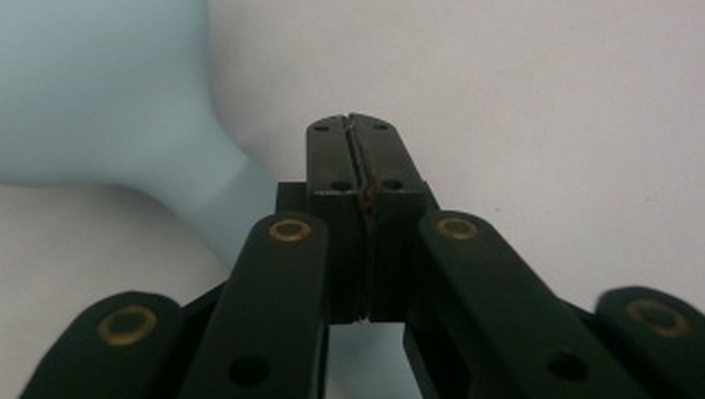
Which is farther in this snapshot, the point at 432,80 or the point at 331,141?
the point at 432,80

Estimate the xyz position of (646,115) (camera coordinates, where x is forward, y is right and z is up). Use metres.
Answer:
(0.147, 0.088, 0.025)

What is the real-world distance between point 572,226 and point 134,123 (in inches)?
4.79

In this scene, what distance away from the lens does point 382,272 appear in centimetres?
8.7

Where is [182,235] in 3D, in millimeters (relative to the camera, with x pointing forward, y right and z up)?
(127, -46, -10)

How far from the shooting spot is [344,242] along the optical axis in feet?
0.28

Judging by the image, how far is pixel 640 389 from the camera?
2.07 inches

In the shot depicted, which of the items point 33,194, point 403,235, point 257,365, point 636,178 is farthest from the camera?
point 636,178

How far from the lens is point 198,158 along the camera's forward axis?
10.0 centimetres

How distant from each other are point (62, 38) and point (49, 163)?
0.03m

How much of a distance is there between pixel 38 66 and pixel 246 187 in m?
0.04

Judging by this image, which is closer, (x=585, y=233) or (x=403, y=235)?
(x=403, y=235)

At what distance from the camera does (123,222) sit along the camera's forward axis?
0.12 m

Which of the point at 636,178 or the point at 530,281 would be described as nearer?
the point at 530,281

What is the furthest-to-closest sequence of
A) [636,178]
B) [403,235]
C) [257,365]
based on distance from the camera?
[636,178] > [403,235] > [257,365]

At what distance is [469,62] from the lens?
0.14 meters

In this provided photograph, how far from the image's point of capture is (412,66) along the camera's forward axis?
139 millimetres

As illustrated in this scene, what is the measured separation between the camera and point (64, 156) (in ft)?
0.33

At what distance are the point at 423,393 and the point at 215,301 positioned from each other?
0.127 feet

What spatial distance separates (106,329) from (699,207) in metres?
0.16

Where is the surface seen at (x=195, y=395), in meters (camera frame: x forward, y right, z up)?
(0.050, -0.017, -0.021)

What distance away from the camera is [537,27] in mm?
144

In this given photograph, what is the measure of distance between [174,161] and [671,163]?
0.464 feet
